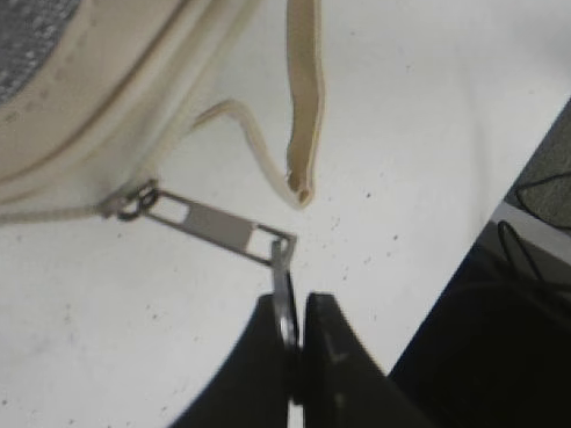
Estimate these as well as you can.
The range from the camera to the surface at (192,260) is 25.5 centimeters.
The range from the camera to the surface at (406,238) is 27.8 centimeters.
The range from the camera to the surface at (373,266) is 27.6 centimeters.
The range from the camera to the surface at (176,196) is 25.0 centimeters.
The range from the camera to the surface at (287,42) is 25.2 centimeters.
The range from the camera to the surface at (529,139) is 28.9 centimeters.
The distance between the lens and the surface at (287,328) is 10.2 centimeters.
